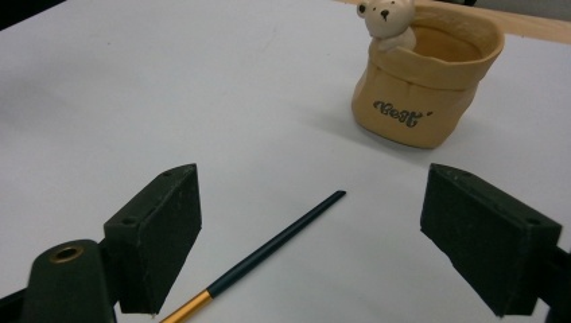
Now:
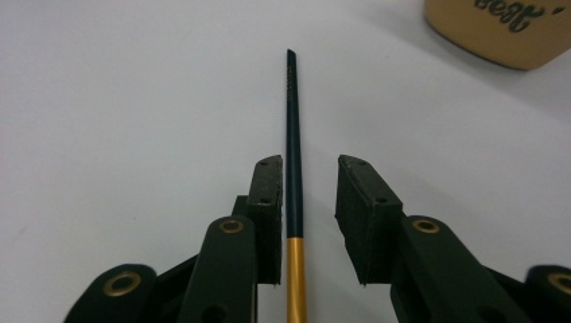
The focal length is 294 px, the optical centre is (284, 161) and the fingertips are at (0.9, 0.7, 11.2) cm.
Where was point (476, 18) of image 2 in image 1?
[384, 120]
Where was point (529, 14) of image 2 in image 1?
[414, 116]
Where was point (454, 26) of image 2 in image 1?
[373, 124]
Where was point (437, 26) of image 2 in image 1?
[363, 124]
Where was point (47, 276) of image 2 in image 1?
out of view
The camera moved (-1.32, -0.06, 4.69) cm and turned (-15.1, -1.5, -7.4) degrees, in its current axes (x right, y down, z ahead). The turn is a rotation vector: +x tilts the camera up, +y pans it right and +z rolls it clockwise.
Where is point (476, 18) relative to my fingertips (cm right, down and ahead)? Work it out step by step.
Same point in image 1: (384, 120)
Lens distortion: small
With the camera's turn undone = (384, 120) rotated by (15.1, 1.5, 7.4) degrees = (410, 51)
Disparity in x = 410 − 476 = -66 px
Pixels from centre = 410 − 284 = 126 px
Depth = (focal length × move right − pixels from centre × move ahead) / disparity = (294 × (-1.32) − 126 × 4.69) / (-66) = (-388.08 − 590.94) / (-66) = -979.02 / (-66) = 14.8 cm
Right of the camera = (x − centre x) × depth / focal length = (476 − 284) × 14.8 / 294 = 9.7 cm
Down from the camera = (y − centre y) × depth / focal length = (18 − 161) × 14.8 / 294 = -7.2 cm
From the fingertips = (right, down, depth) − fingertips = (9.7, -7.2, 14.8) − (0.9, 0.7, 11.2) = (8.8, -7.9, 3.6) cm
Between the fingers? no
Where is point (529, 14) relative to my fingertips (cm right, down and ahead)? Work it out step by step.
Same point in image 1: (414, 116)
Lens distortion: small
With the camera's turn undone = (414, 116) rotated by (15.1, 1.5, 7.4) degrees = (444, 50)
Disparity in x = 444 − 529 = -85 px
Pixels from centre = 444 − 284 = 160 px
Depth = (focal length × move right − pixels from centre × move ahead) / disparity = (294 × (-1.32) − 160 × 4.69) / (-85) = (-388.08 − 750.4) / (-85) = -1138.48 / (-85) = 13.4 cm
Right of the camera ≈ 11.3 cm
Down from the camera ≈ -6.8 cm
From the fingertips = (right, down, depth) − fingertips = (11.3, -6.8, 13.4) − (0.9, 0.7, 11.2) = (10.4, -7.5, 2.2) cm
Between the fingers? no
